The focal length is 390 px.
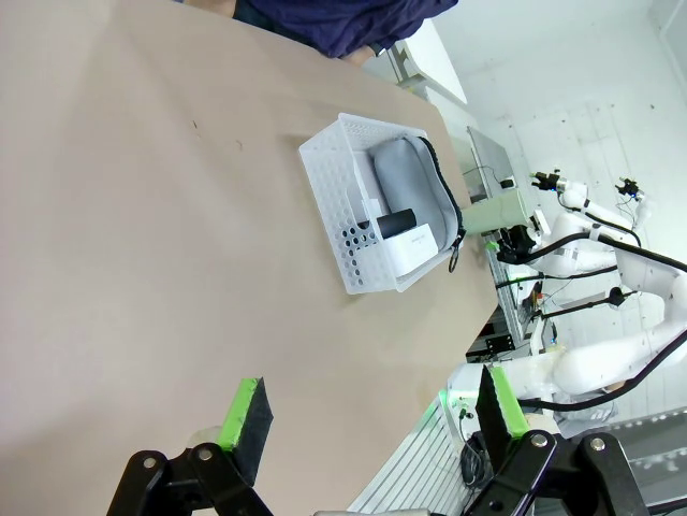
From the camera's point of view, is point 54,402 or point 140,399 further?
point 140,399

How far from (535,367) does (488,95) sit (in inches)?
92.20

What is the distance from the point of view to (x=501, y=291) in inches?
72.79

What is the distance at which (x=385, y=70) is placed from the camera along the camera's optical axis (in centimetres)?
134.9

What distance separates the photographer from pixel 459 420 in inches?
36.68

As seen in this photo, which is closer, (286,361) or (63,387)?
(63,387)

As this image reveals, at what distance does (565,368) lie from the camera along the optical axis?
76.5cm

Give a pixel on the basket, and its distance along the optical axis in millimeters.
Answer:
(341, 230), 457 millimeters

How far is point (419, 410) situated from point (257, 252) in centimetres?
35.1

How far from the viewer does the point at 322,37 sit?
1.819 feet

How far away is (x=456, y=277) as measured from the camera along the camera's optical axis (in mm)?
808

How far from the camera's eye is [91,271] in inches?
9.27

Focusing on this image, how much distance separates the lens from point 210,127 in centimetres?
35.8

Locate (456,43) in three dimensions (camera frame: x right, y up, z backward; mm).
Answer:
(856, 1661, -2540)

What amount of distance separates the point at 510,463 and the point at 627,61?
3016mm

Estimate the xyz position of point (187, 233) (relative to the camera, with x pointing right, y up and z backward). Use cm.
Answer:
(-13.2, 2.5, -31.2)

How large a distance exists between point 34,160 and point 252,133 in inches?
9.51

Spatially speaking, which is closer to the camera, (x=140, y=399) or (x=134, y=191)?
(x=140, y=399)
